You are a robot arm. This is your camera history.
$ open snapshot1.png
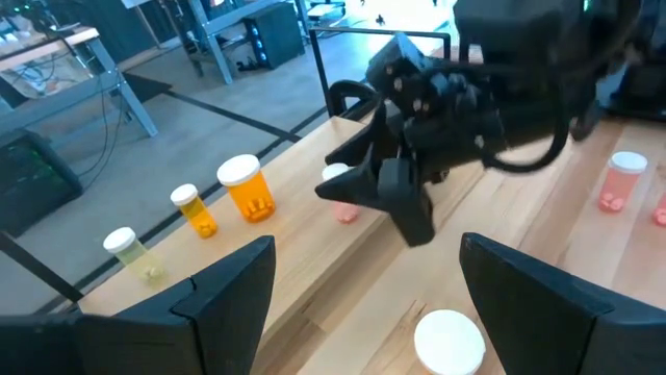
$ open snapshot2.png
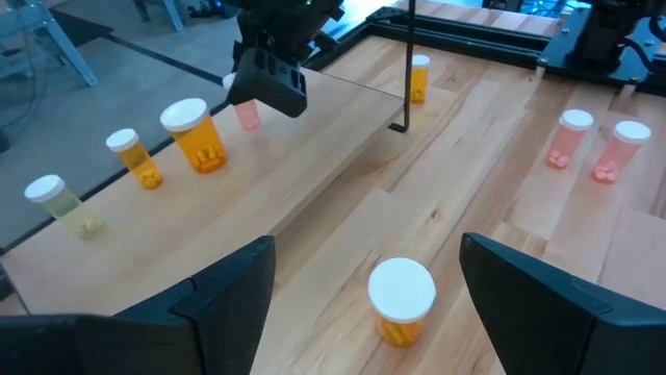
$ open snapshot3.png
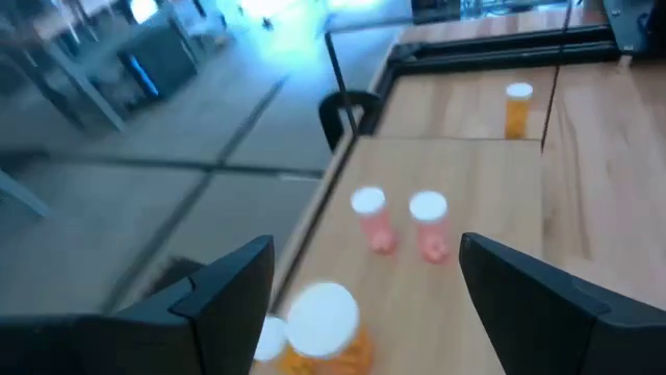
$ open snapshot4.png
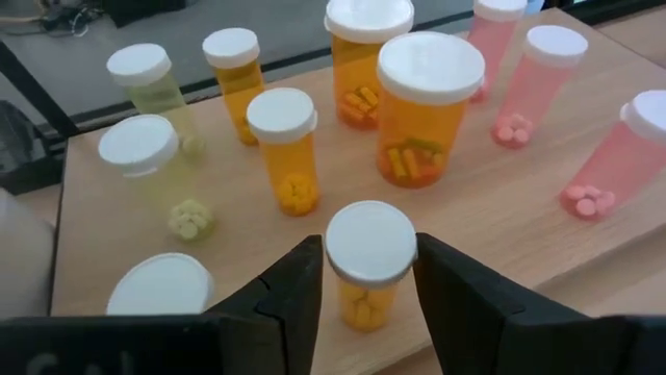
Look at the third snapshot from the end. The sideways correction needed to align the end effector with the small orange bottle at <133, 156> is 21 cm to the left.
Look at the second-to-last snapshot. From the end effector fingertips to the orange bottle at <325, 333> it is 11 cm.
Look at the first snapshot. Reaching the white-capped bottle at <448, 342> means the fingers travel 6 cm to the right, 12 cm down and 8 cm forward.
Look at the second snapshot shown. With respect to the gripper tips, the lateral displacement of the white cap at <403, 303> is 3 cm to the right.
